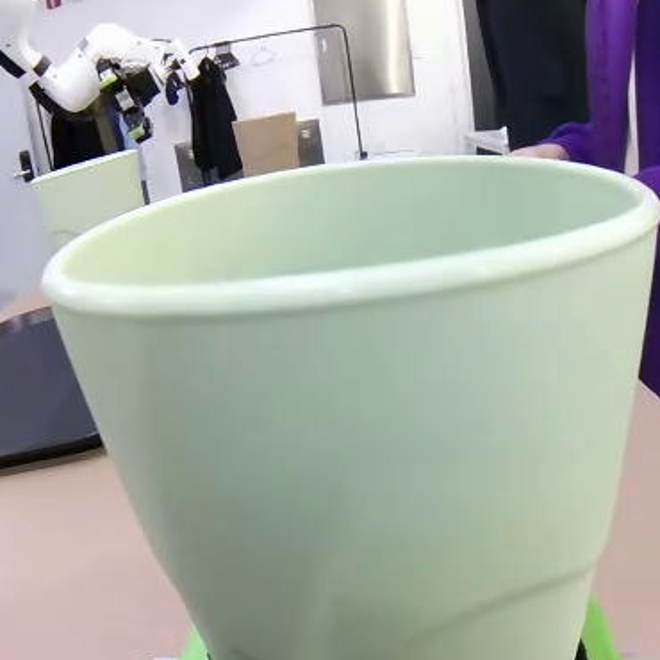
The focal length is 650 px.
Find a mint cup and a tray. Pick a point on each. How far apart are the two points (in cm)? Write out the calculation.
Mint cup: at (359, 375), depth ≈ 5.5 cm
Tray: at (6, 407), depth ≈ 43.2 cm
Offset in the image plane ≈ 29.3 cm
Depth offset = 43.2 - 5.5 = 37.7 cm
Distance = √(offset in the image plane² + depth offset²) = √(29.3² + 37.7²) = 47.7 cm
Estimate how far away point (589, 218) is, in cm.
9.2
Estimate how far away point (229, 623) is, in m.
0.080
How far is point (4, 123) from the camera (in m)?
3.269
